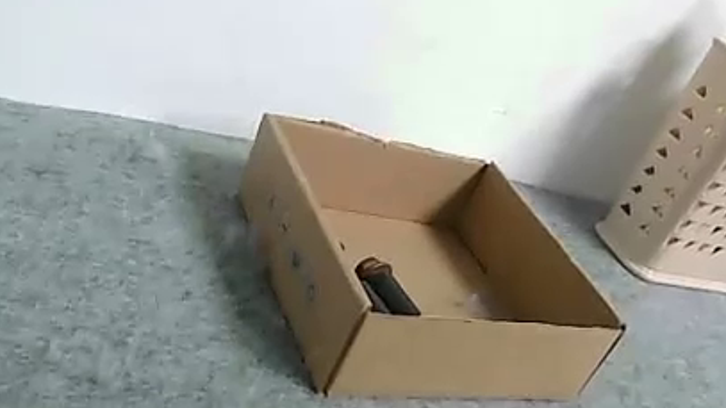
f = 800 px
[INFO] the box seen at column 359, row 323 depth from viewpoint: 12.4in.
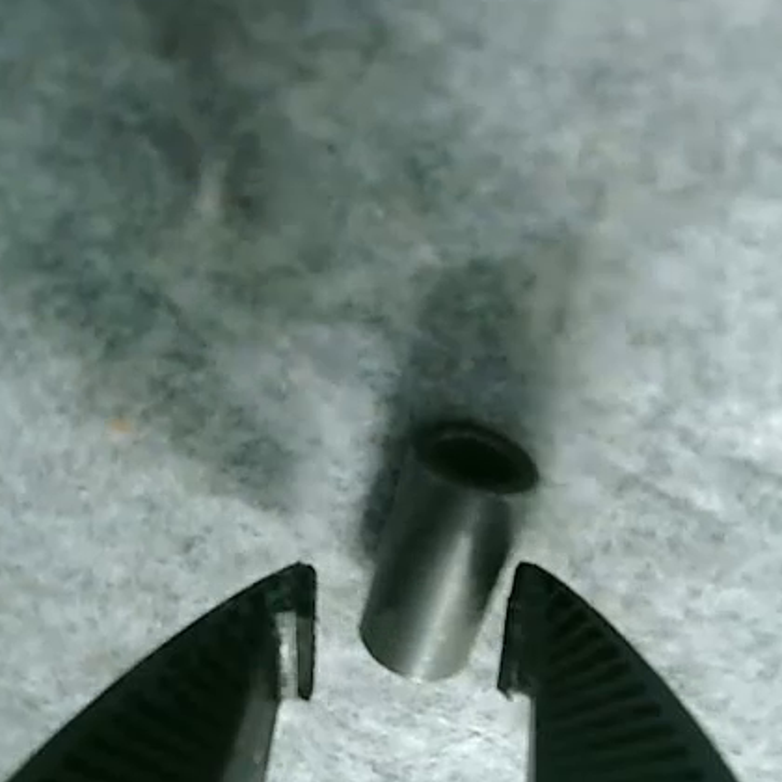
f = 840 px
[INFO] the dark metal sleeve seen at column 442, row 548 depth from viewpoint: 4.1in.
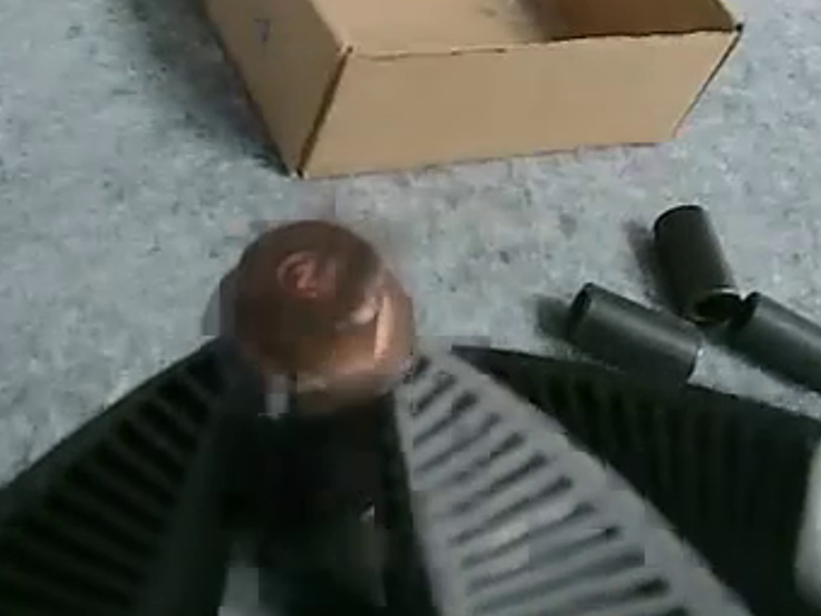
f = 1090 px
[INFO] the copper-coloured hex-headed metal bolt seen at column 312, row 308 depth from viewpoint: 4.1in.
